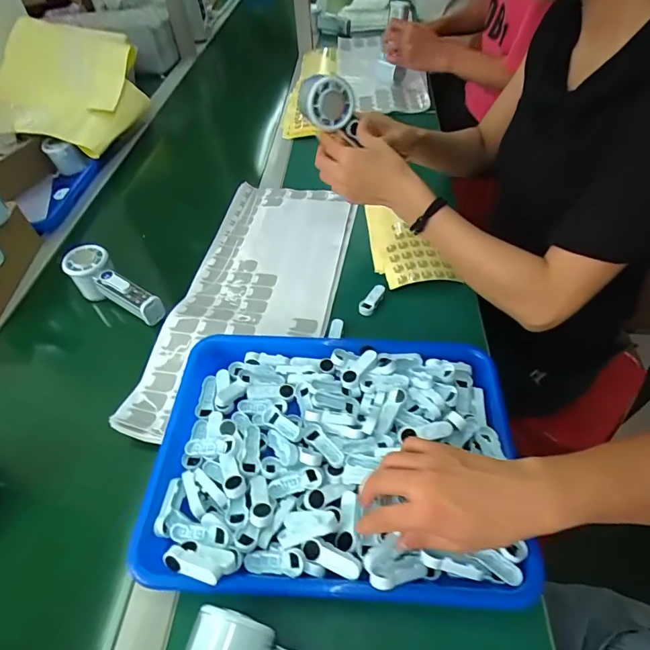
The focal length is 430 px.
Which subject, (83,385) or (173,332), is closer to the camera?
(173,332)

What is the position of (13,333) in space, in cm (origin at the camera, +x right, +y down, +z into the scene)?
(-45.4, 1.2, 62.7)

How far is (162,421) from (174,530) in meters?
0.127

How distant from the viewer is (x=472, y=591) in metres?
0.332

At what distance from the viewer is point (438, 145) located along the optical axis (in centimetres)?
59.5

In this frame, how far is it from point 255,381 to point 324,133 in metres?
0.303

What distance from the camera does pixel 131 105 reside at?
0.822 meters

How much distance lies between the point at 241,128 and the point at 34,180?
0.719 m

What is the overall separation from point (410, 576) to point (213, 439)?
0.210 metres

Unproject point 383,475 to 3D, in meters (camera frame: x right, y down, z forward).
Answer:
(0.046, 0.119, 0.339)

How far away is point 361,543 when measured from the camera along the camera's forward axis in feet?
1.180

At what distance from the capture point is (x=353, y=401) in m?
0.452

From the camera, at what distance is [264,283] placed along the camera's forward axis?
589 mm

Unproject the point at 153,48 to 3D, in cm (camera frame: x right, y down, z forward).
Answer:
(-40.1, -64.5, 100.4)

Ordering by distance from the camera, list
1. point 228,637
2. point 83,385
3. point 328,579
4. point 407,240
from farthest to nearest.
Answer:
point 83,385, point 407,240, point 328,579, point 228,637

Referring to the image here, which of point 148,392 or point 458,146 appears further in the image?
point 458,146

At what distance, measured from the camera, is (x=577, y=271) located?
42.8 centimetres

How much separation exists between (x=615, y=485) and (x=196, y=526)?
1.071 ft

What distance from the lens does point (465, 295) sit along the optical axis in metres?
0.586

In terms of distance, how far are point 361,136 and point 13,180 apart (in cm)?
64.8

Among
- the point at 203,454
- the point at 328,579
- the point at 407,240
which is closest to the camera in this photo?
the point at 328,579

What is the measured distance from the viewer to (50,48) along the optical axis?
30.32 inches

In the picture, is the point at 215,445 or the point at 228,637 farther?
the point at 215,445
